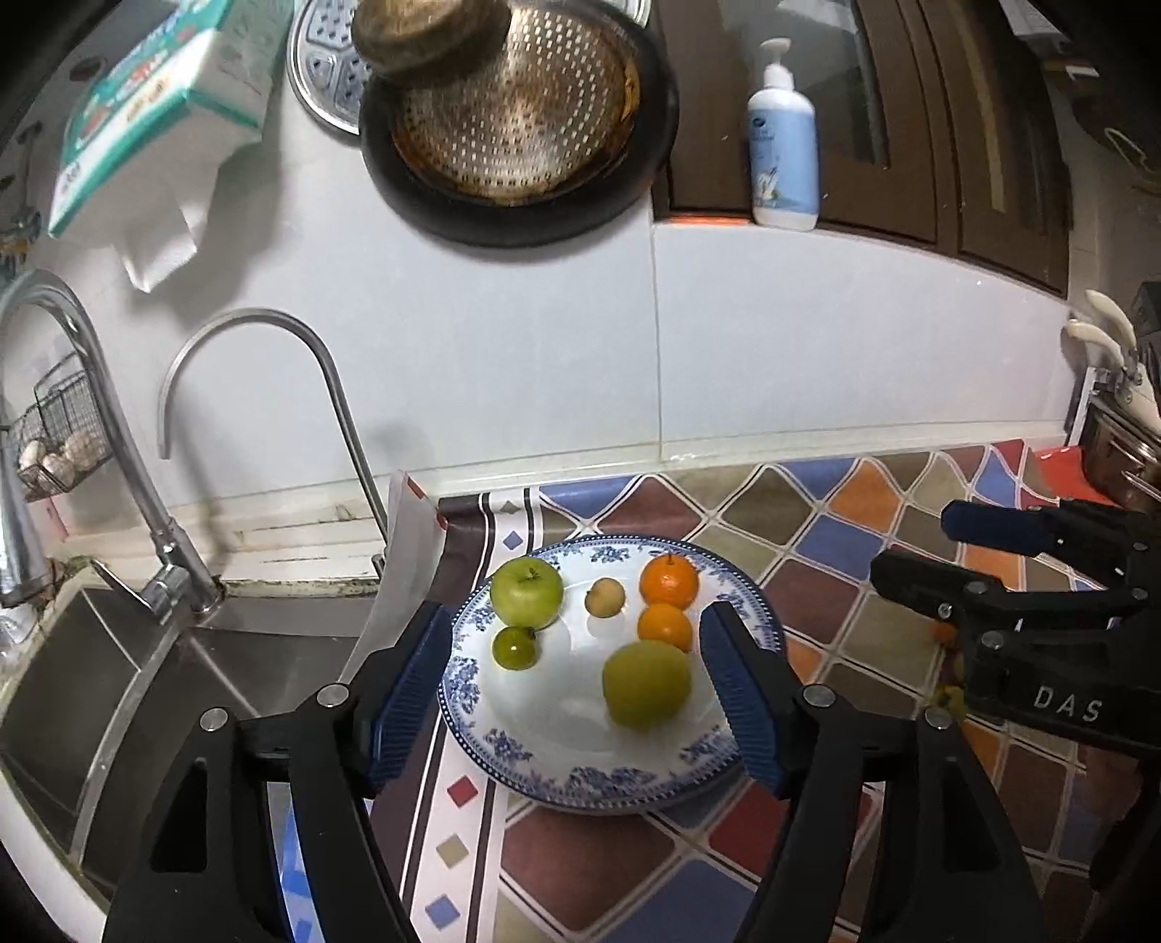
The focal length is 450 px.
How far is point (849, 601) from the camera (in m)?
0.28
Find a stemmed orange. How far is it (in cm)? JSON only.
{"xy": [668, 582], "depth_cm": 28.4}
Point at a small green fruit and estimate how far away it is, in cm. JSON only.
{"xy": [515, 647], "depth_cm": 25.7}
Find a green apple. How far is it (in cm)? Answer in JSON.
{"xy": [526, 592], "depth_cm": 27.2}
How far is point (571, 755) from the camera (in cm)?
20.9
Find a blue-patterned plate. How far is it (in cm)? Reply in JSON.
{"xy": [581, 787], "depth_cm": 18.7}
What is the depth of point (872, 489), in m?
0.36
